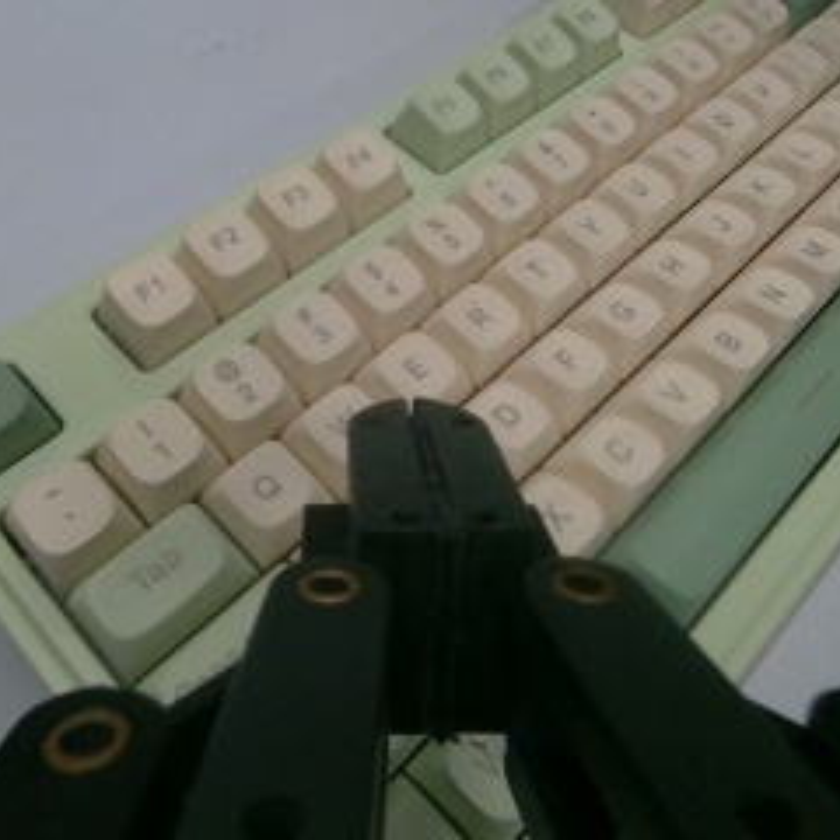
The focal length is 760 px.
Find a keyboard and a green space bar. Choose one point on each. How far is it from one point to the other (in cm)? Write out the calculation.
Keyboard: pixel (680, 239), depth ≈ 17.0 cm
Green space bar: pixel (680, 544), depth ≈ 13.0 cm
Difference across the image ≈ 6.5 cm
Depth difference = 17.0 - 13.0 = 4.0 cm
Straight-line distance = √(difference across the image² + depth difference²) = √(6.5² + 4.0²) = 7.6 cm
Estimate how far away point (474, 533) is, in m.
0.073
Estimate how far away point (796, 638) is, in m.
0.149
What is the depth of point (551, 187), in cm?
17.2
